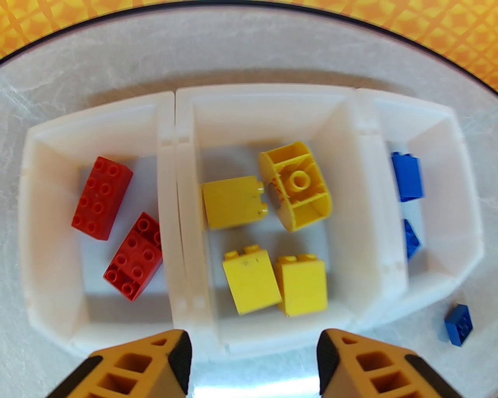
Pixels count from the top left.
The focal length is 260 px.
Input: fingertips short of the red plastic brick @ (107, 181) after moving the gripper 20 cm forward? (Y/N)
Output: N.
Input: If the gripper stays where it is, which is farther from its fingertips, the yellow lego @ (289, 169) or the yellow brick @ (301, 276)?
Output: yellow lego
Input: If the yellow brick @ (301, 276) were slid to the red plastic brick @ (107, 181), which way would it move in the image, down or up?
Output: up
